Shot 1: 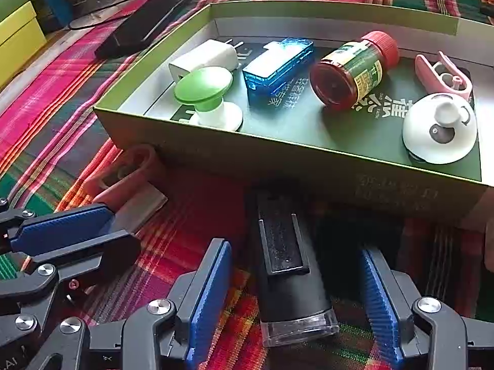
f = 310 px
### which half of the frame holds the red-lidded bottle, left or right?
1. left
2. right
2.

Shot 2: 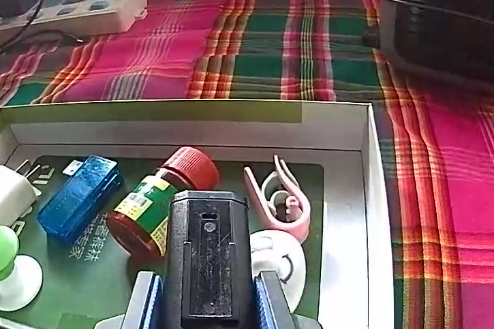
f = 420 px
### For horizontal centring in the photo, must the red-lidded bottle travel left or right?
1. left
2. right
2.

